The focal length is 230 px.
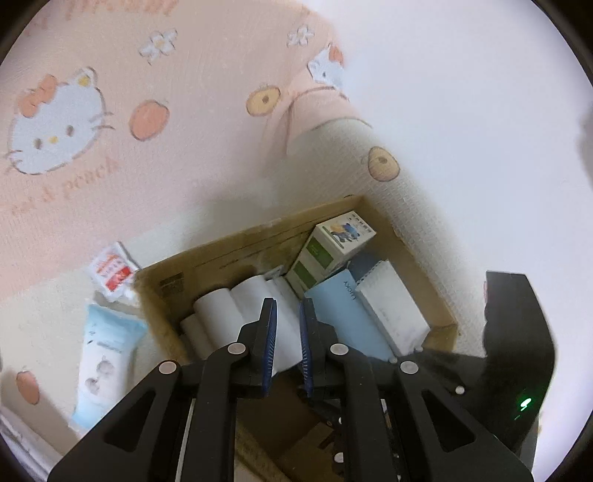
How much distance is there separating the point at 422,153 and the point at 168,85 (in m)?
0.407

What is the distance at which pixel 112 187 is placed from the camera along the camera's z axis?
0.890 feet

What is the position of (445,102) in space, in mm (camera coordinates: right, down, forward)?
(266, -250, 265)

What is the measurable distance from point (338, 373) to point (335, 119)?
34.1 cm

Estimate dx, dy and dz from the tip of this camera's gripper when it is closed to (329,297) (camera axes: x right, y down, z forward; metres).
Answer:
(0.039, 0.018, 0.101)

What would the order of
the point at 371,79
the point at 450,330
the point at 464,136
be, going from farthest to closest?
the point at 371,79 > the point at 464,136 > the point at 450,330

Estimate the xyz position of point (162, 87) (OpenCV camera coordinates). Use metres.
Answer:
(-0.197, -0.243, 0.240)

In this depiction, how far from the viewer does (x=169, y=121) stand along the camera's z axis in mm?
285

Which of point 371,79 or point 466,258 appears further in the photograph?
point 371,79

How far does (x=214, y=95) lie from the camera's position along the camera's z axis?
0.302 meters

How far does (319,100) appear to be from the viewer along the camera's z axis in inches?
12.25

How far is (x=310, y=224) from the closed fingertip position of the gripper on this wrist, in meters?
0.120

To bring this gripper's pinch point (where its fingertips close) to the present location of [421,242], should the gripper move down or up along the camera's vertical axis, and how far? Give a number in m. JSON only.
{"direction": "up", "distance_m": 0.040}

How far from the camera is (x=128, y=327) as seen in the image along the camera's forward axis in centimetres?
21.0

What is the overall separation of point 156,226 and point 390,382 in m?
0.361

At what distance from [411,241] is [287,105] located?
0.303 meters

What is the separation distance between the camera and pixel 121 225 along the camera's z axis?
0.279m

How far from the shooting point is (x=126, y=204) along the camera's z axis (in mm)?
294

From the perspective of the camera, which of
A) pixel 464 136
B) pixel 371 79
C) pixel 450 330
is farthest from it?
pixel 371 79

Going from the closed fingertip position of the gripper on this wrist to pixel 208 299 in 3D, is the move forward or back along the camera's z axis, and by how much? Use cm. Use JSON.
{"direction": "forward", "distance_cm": 5.3}

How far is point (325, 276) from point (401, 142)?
0.232 m

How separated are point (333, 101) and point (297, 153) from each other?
11.4cm

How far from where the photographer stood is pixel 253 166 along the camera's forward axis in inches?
16.47

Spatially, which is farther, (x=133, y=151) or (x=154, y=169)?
(x=154, y=169)

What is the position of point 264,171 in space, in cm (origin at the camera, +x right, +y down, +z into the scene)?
(-5.4, -14.9, 42.9)

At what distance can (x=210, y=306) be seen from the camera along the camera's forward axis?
0.592ft

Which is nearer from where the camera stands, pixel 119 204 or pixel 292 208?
pixel 119 204
